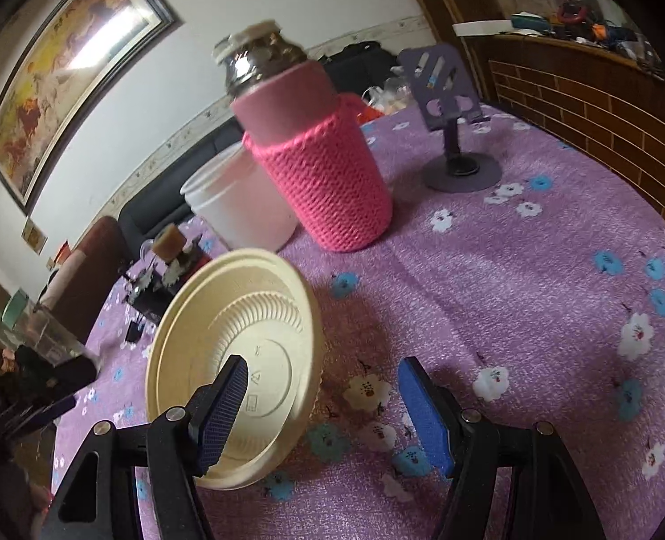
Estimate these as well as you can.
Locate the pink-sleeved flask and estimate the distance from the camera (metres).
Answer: (321,167), 0.166 m
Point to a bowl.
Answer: (246,336)
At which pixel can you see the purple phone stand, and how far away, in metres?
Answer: (455,127), 0.212 m
